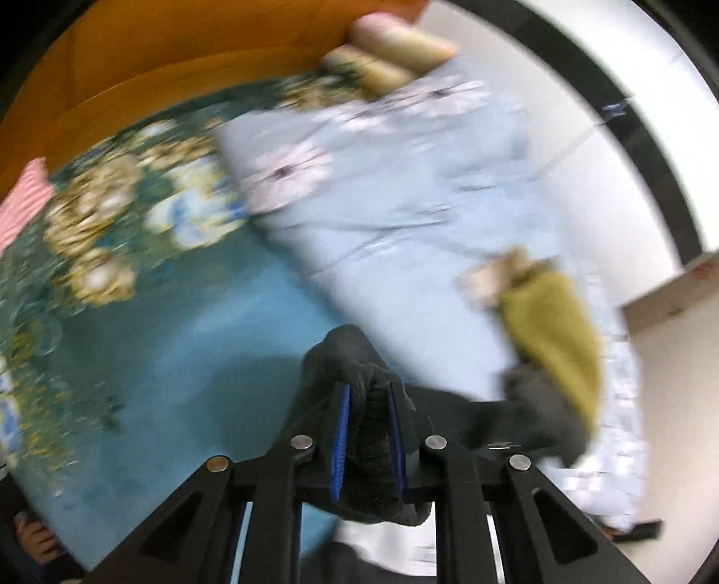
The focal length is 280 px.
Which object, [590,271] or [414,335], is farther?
[590,271]

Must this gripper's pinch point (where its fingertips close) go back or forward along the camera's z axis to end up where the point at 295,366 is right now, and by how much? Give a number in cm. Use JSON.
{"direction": "forward", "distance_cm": 22.7}

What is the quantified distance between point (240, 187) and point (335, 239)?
19.3 cm

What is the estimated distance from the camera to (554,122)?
90.8cm

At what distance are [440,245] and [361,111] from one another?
37.9 cm

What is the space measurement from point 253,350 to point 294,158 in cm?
32.0

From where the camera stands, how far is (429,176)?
21.26 inches

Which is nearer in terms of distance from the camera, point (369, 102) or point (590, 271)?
point (369, 102)

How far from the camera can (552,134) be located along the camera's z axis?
3.161ft

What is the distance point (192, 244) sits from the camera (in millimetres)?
352

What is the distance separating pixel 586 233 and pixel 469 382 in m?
1.546

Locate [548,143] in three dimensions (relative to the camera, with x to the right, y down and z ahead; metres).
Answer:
(0.978, -0.908, 1.013)

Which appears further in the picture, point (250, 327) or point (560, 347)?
point (560, 347)

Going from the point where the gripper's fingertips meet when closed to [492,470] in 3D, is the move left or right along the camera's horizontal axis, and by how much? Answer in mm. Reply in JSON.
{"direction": "right", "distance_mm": 37}

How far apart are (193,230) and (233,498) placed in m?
0.424

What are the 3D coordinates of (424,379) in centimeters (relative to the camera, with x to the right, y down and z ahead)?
(9.0, 9.9, 40.0)

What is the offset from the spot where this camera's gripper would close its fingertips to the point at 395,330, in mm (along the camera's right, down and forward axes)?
(47, -10, 278)

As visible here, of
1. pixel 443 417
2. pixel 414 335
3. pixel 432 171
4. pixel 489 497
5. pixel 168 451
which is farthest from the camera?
pixel 432 171

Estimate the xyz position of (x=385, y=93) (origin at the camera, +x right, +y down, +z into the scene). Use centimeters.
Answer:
(5.8, -58.7, 56.1)

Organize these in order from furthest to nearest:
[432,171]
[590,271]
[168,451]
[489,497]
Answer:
[590,271], [432,171], [168,451], [489,497]

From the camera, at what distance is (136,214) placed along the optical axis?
319mm

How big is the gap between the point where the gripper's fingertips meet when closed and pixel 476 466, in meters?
0.074

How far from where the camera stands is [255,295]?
371 millimetres

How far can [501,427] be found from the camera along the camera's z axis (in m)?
0.383

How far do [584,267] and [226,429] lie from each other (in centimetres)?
144.6

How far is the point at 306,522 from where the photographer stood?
0.891 ft

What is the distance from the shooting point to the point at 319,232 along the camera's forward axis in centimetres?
39.4
